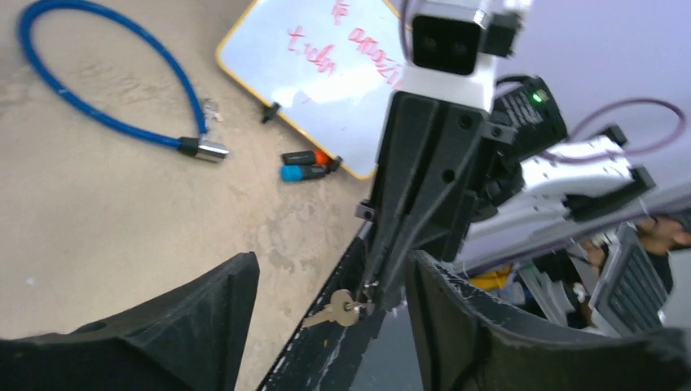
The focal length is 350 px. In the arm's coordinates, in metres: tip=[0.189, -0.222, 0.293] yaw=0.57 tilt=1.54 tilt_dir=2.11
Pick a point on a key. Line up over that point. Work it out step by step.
Key: at (336, 310)
Going straight down, the gripper lands at: (109, 375)
Offset right in the picture: about 0.037 m
Offset up in the picture: about -0.001 m
Picture right, in the arm's axes = (cos(yaw), sin(yaw)) = (cos(0.57), sin(0.57)) = (0.842, 0.540)
Picture up, in the arm's axes = (-sin(yaw), cos(yaw)) = (-0.540, 0.842)
Move = offset right * picture right + offset up * picture up = 0.037 * (0.842, 0.540) + (-0.001) * (-0.540, 0.842) = (0.032, 0.019) m
New position = tip + move = (0.189, -0.222) + (0.032, 0.019) = (0.221, -0.203) m
Length of the move = sqrt(0.032^2 + 0.019^2) = 0.037 m
Lined up to begin with (within 0.02 m)? 0.037 >= 0.02, so no
